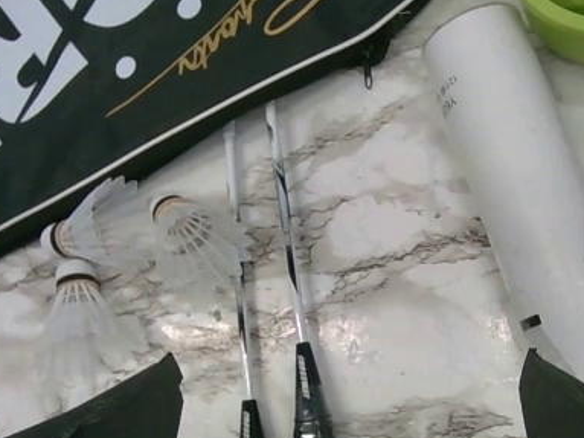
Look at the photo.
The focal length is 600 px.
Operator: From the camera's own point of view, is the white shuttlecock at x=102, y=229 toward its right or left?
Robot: Left
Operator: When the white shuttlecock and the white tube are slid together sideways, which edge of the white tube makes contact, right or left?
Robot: Left
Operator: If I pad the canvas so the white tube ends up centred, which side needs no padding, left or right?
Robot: Left
